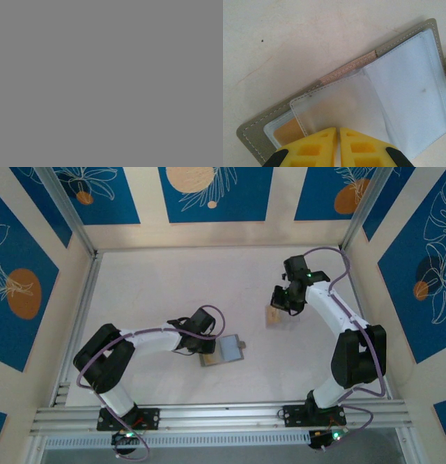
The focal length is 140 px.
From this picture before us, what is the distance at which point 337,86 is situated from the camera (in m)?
0.10

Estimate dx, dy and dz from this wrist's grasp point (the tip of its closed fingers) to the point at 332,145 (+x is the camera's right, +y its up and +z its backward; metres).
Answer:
(-0.003, 0.004, 0.027)

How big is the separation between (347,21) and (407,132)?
101mm

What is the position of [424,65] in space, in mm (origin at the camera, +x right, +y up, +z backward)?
(73, 15, -110)

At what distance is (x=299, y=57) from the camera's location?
88 mm

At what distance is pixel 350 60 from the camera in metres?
0.10

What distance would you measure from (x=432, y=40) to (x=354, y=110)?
8.5 cm

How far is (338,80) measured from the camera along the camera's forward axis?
96mm

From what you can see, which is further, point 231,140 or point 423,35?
point 423,35

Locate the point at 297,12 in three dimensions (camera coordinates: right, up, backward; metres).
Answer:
(-0.023, 0.043, -0.083)

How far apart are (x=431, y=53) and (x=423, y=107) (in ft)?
0.15

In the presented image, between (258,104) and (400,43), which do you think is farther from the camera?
(400,43)

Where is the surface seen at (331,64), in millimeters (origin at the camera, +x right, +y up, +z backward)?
(-2, 13, -94)

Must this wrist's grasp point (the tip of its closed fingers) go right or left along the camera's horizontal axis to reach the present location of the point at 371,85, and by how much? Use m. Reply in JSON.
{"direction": "right", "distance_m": 0.025}

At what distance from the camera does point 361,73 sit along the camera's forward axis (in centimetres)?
9.9

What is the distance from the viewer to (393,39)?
10.5cm

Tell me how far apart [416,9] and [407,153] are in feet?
0.39

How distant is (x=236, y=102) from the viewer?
0.08m

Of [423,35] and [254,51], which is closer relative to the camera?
[254,51]

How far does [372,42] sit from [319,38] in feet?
0.13

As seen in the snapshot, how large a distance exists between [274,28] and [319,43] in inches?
1.13

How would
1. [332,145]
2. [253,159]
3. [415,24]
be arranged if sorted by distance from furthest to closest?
[415,24]
[253,159]
[332,145]

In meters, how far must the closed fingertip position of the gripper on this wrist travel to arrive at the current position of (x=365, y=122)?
0.02

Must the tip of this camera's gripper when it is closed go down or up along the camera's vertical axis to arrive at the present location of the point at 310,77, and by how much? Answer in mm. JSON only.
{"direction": "up", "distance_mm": 38}

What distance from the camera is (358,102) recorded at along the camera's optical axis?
0.10 metres

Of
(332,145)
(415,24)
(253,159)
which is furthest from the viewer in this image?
(415,24)

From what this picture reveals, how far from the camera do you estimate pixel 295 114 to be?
8.8cm
